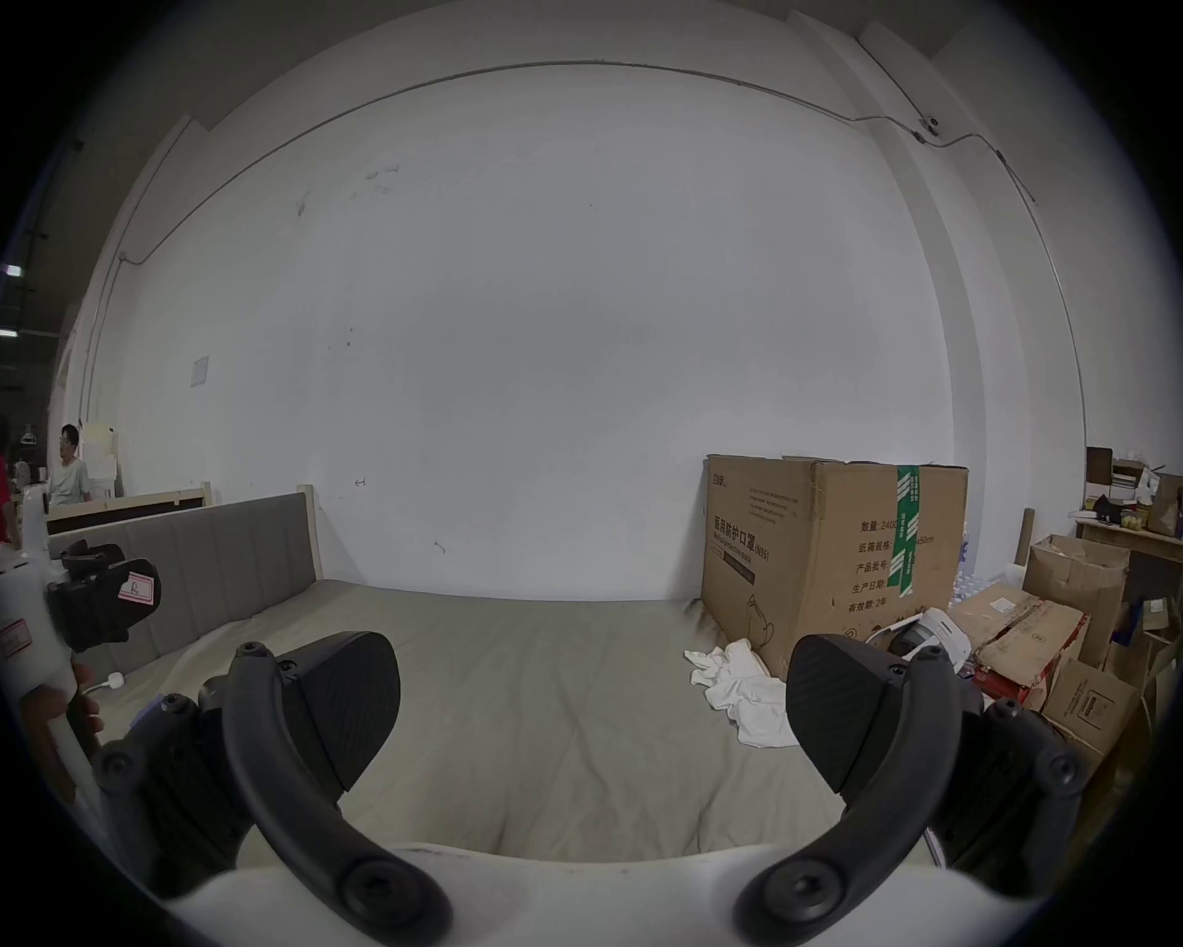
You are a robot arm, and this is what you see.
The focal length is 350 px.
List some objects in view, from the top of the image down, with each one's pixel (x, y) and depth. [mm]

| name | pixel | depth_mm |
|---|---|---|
| large brown cardboard box | [795, 547] | 582 |
| white cloth | [735, 679] | 609 |

